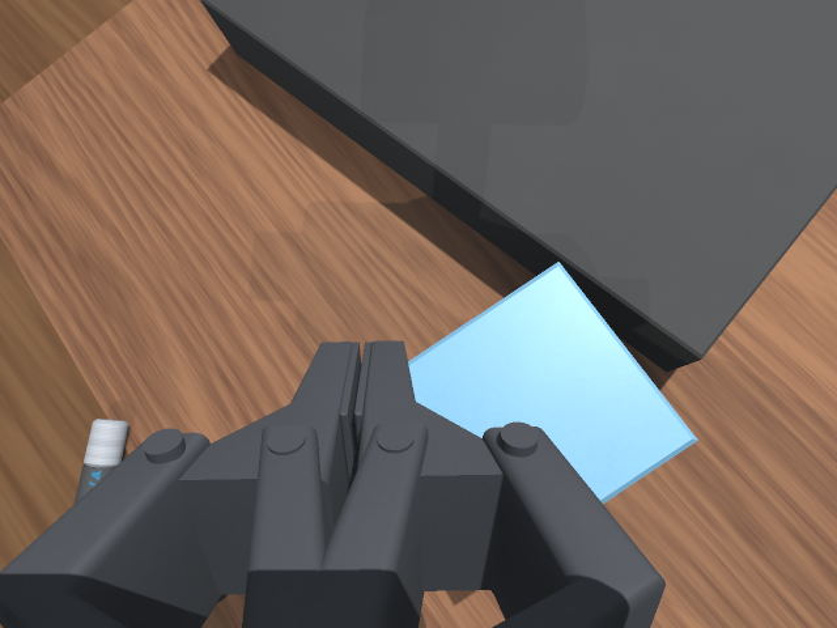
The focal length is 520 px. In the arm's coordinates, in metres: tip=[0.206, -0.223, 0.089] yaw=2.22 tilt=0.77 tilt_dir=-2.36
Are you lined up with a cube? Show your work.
Cube: pixel (553, 383)
Spot straight below the gripper: (422, 411)
Gap right in the image: about 0.036 m
Gap up in the image: about 0.003 m
Image right, in the arm's axes = (cos(yaw), sin(yaw)) = (cos(2.22), sin(2.22)) = (-0.605, 0.797)
Image up, in the arm's axes = (-sin(yaw), cos(yaw)) = (-0.797, -0.605)
Move = gap right * image right + gap up * image up = 0.036 * (-0.605, 0.797) + 0.003 * (-0.797, -0.605) = (-0.024, 0.027) m
New position = tip + move = (0.206, -0.223) + (-0.024, 0.027) = (0.182, -0.196) m
Distance to move = sqrt((-0.024)^2 + 0.027^2) = 0.036 m
Lined up (within 0.02 m)? 0.036 >= 0.02, so no
